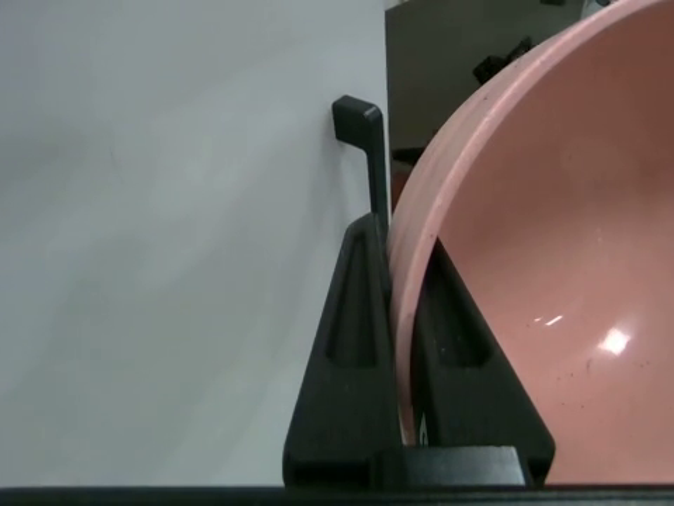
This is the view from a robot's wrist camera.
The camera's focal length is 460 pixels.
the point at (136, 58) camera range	0.133 meters.
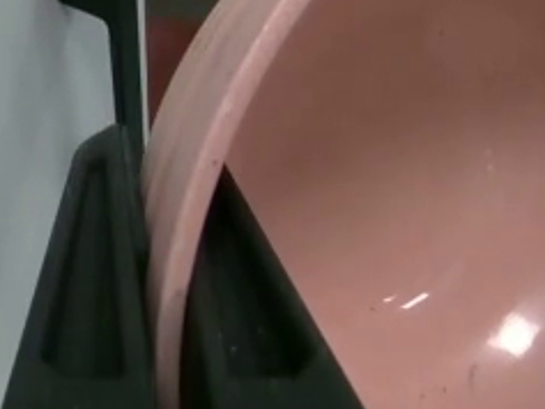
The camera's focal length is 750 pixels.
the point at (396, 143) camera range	0.162 meters.
